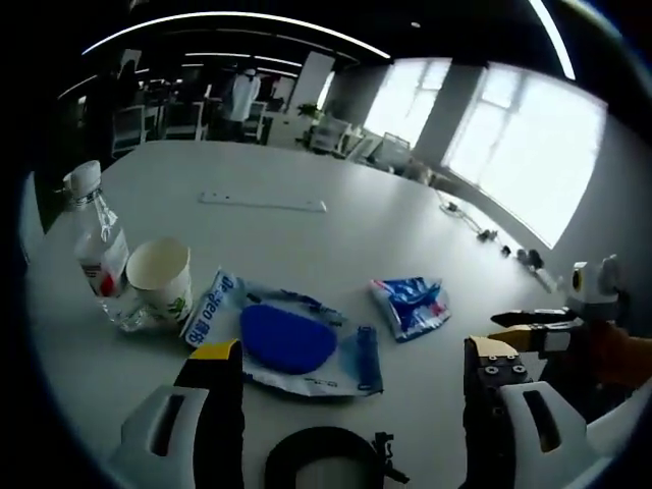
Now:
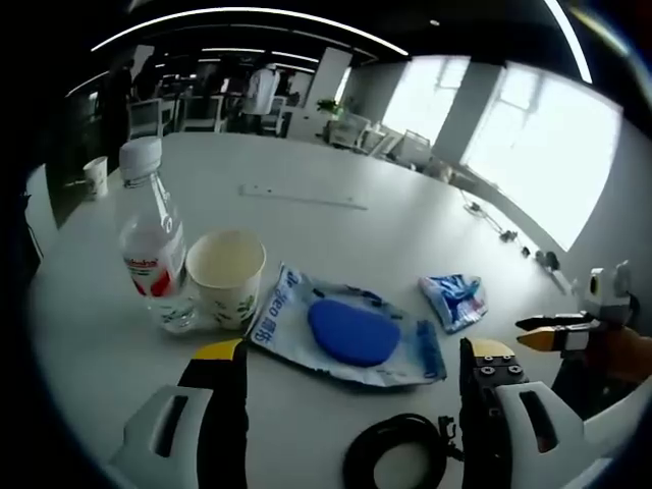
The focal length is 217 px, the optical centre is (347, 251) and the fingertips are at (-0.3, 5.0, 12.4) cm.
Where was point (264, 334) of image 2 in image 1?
[198, 335]
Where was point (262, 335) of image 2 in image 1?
[195, 337]
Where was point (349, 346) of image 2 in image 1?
[278, 352]
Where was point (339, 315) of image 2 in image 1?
[271, 320]
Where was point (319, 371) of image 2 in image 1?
[243, 374]
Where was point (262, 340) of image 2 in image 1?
[195, 341]
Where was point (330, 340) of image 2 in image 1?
[259, 345]
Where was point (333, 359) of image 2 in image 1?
[261, 364]
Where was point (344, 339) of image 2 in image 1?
[274, 345]
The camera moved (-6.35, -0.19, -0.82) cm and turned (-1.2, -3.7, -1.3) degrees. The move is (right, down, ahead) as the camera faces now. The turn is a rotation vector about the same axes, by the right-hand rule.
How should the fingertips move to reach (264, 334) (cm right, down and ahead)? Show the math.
Same point in image 1: (198, 335)
Lens distortion: too large to triangulate
Depth: about 19.1 cm
Right of the camera: about -8.1 cm
Down from the camera: about 8.1 cm
Offset = (right, down, depth) - fingertips = (-8.1, 8.1, 19.1) - (-0.3, 5.0, 12.4) = (-7.8, 3.1, 6.7) cm
Would the fingertips close on that exact spot? no
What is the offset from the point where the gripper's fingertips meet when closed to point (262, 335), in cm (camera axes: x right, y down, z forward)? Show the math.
Same point in image 1: (195, 337)
Lens distortion: too large to triangulate
Depth: about 18.8 cm
Right of the camera: about -8.3 cm
Down from the camera: about 8.2 cm
Offset = (right, down, depth) - fingertips = (-8.3, 8.2, 18.8) - (-0.3, 5.0, 12.4) = (-8.0, 3.2, 6.4) cm
Would the fingertips close on that exact spot? no
